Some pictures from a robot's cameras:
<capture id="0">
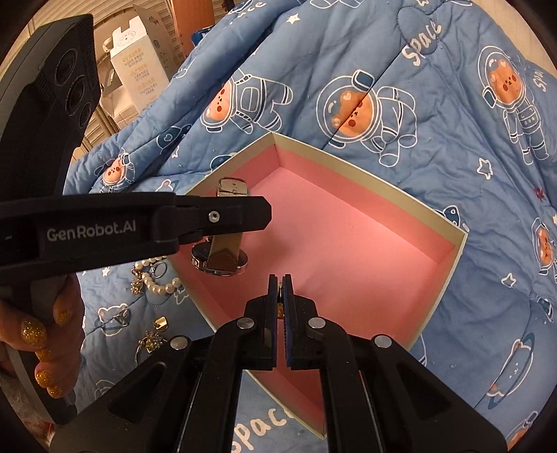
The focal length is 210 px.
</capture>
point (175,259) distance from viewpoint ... 15.2cm
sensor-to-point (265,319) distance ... 8.3cm
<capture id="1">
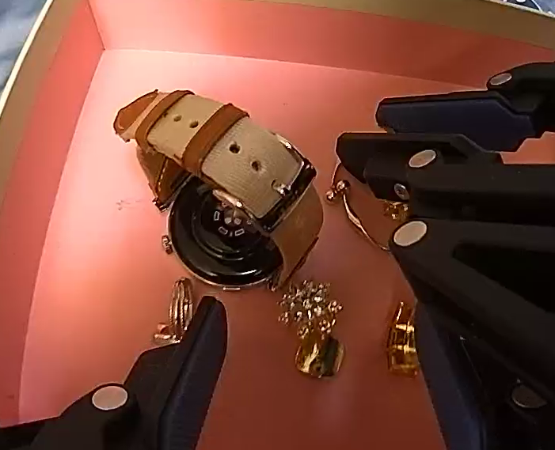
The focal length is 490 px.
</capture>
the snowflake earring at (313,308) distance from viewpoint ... 14.8cm
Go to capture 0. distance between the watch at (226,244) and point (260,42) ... 28.2cm
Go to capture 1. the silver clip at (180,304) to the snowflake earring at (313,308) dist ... 4.0cm
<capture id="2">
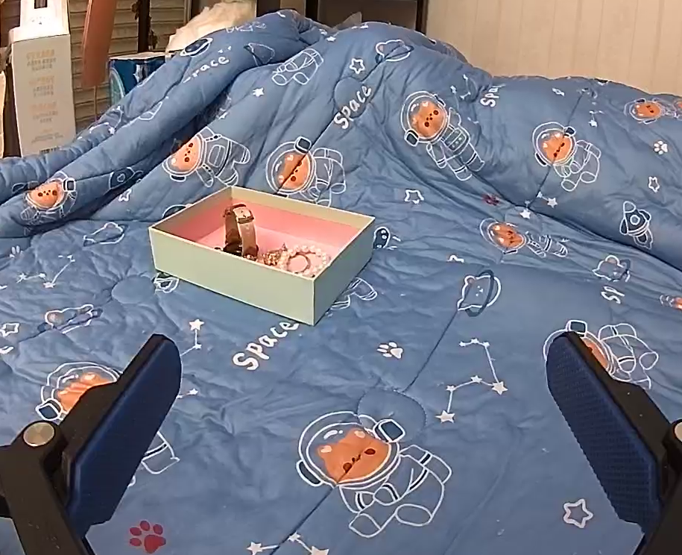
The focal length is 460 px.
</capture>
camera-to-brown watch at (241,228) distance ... 47.8cm
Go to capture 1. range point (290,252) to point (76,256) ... 7.6cm
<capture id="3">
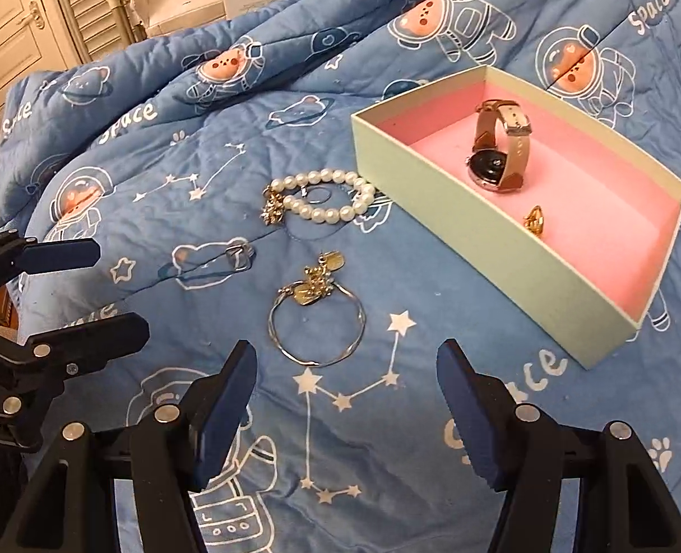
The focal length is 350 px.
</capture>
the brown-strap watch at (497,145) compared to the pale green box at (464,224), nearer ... The pale green box
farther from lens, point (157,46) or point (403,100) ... Point (157,46)
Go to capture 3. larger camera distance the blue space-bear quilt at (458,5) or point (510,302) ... The blue space-bear quilt at (458,5)
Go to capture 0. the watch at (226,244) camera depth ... 11.8cm
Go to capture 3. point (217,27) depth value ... 28.5cm
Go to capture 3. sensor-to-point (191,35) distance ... 27.5cm
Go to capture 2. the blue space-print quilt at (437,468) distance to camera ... 28.2cm
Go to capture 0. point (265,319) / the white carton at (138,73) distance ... 58.6cm
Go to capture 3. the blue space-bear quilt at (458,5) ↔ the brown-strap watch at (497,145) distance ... 13.2cm
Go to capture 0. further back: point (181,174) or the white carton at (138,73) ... The white carton at (138,73)
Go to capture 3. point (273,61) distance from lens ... 28.5cm
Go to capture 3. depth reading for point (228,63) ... 27.8cm
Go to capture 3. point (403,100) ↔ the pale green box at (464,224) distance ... 10.7cm
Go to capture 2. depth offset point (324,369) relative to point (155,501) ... 12.9cm
